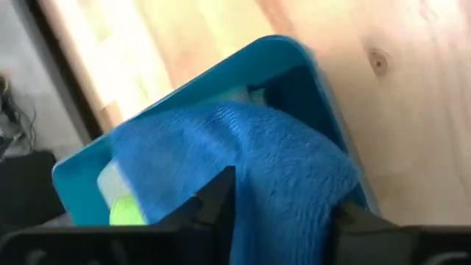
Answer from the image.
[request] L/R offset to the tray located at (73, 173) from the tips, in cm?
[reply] 16.9 cm to the left
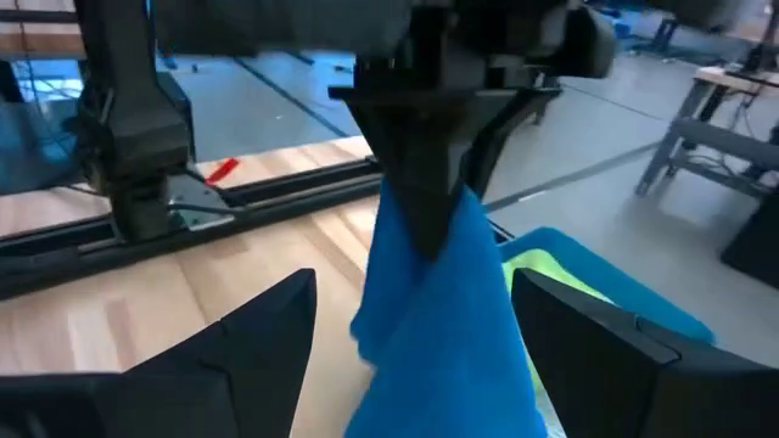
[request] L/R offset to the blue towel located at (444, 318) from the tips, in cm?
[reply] 1.1 cm to the right
